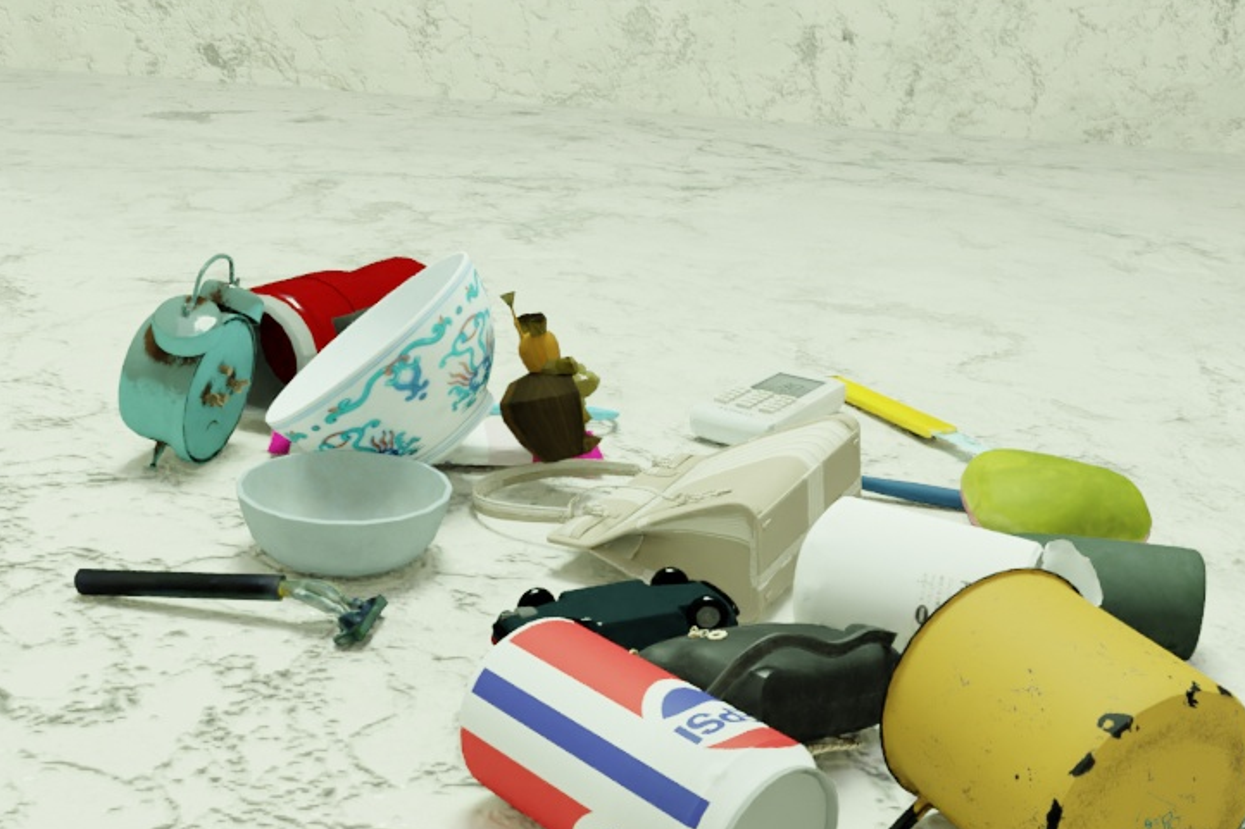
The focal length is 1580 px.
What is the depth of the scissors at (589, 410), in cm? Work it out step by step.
Edge pixels: (491, 410), (619, 413)
Physical size parallel to the image plane ~ 8.1 cm
Size in the image = sqrt((619 - 491)**2 + (413 - 410)**2) = 128 px
Distance = focal length * physical size / size in the image = 1580 * 8.1 / 128 = 100.0 cm
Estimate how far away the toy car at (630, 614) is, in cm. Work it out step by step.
Edge pixels: (490, 636), (731, 598)
Physical size parallel to the image plane ~ 10.9 cm
Size in the image = sqrt((731 - 490)**2 + (636 - 598)**2) = 244 px
Distance = focal length * physical size / size in the image = 1580 * 10.9 / 244 = 70.6 cm
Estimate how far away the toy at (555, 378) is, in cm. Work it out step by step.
Edge pixels: (543, 314), (543, 462)
Physical size parallel to the image plane ~ 8.4 cm
Size in the image = 462 - 314 = 148 px
Distance = focal length * physical size / size in the image = 1580 * 8.4 / 148 = 89.7 cm
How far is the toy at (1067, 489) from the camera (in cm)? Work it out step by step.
Edge pixels: (959, 488), (1145, 499)
Physical size parallel to the image plane ~ 10.4 cm
Size in the image = sqrt((1145 - 959)**2 + (499 - 488)**2) = 186 px
Distance = focal length * physical size / size in the image = 1580 * 10.4 / 186 = 88.3 cm
